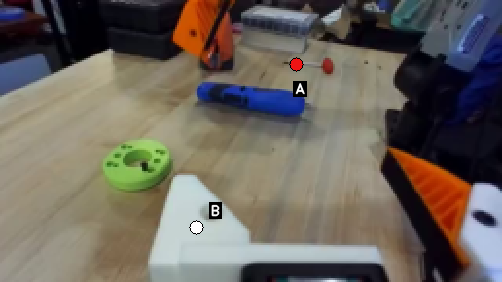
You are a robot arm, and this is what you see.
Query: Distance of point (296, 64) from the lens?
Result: Approx. 0.743 m.
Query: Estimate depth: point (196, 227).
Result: Approx. 0.123 m.
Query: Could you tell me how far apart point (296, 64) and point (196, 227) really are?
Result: Approx. 0.682 m.
